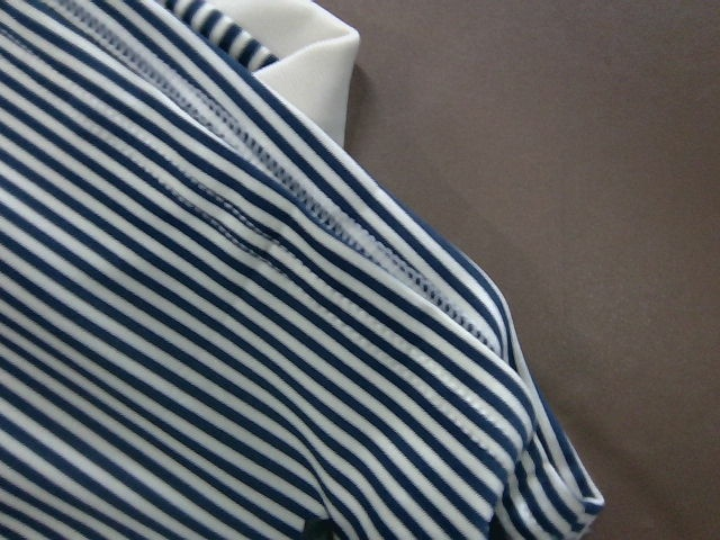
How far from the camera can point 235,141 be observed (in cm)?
15.0

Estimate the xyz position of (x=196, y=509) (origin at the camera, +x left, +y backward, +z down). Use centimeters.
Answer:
(4.8, -15.1, 7.0)

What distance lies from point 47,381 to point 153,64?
0.099 meters

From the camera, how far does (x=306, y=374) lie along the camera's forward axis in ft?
0.498

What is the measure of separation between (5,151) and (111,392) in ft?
0.249

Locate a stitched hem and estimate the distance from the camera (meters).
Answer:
(270, 262), 0.153 meters

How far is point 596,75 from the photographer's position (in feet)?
0.531

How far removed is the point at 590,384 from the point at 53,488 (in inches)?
6.25

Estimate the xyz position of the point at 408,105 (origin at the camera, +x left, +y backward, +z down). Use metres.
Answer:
(-0.015, -0.160, -0.050)

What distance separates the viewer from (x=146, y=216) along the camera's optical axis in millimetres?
151

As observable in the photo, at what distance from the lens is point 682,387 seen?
0.155 metres

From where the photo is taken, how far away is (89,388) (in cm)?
15.5

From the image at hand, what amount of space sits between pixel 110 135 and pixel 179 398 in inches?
3.09

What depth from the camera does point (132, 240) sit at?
151 mm

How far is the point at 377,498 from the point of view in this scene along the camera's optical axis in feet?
0.483
